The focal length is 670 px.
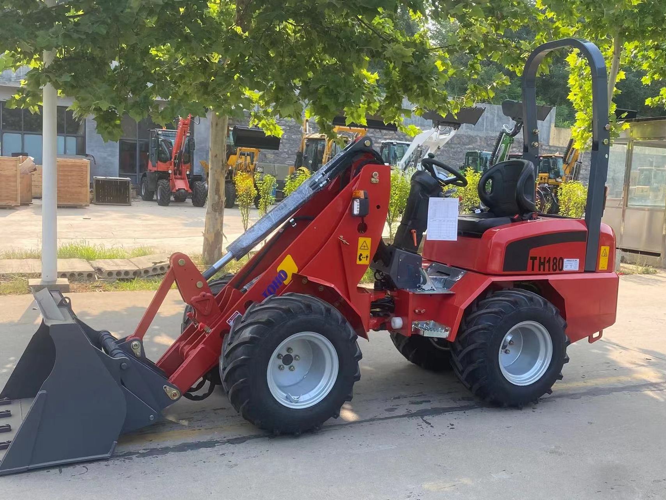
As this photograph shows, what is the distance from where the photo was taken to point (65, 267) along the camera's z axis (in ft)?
30.8

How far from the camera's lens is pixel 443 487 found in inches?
150

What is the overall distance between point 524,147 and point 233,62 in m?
2.97

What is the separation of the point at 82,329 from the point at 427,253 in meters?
3.07

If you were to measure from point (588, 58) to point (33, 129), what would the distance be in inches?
1017

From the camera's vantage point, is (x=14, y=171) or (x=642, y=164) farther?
(x=14, y=171)

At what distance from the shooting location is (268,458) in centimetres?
410

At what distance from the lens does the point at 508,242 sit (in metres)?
5.02

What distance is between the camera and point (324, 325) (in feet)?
14.0

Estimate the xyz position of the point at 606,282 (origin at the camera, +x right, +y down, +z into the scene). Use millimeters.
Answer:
(2266, 268, 5471)

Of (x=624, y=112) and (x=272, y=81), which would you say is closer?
(x=272, y=81)

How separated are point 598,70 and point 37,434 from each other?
4595 millimetres

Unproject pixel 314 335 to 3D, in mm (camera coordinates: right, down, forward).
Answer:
(-117, 549, 4272)

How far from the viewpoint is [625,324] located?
326 inches

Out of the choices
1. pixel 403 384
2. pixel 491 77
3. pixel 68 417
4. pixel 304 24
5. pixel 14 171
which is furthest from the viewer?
pixel 491 77

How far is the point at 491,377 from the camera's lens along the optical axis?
4876 mm

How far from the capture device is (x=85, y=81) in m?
5.49

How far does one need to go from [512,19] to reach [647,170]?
23.7 ft

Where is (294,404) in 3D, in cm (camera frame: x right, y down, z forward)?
(-25, 101, 433)

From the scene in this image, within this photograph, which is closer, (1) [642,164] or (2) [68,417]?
(2) [68,417]

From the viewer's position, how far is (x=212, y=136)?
1058 centimetres

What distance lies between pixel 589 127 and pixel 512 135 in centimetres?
423

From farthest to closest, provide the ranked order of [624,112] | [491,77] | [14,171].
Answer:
1. [491,77]
2. [14,171]
3. [624,112]
